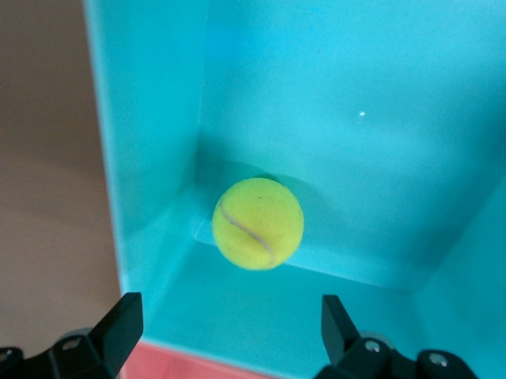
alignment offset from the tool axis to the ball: 0.5 in to the right and 1.6 in up.
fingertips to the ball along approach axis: 1.0 in.
